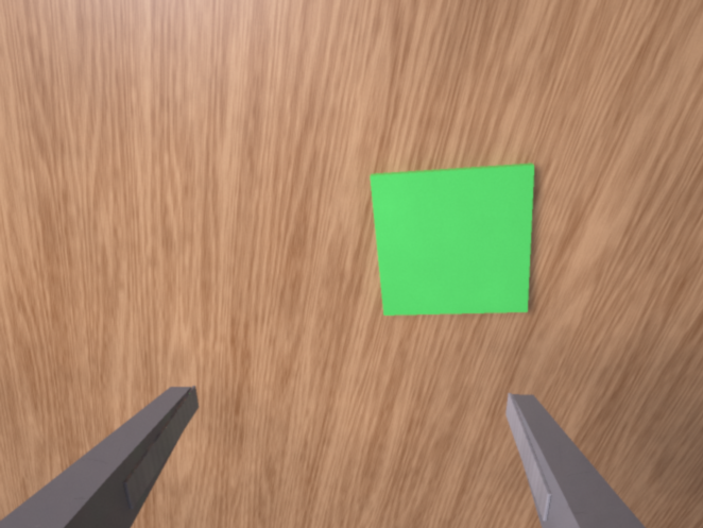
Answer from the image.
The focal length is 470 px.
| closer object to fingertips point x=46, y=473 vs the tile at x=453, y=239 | tile at x=453, y=239 |
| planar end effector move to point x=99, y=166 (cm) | 12.4 left, then 4.2 up |
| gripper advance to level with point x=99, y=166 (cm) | 11.8 |
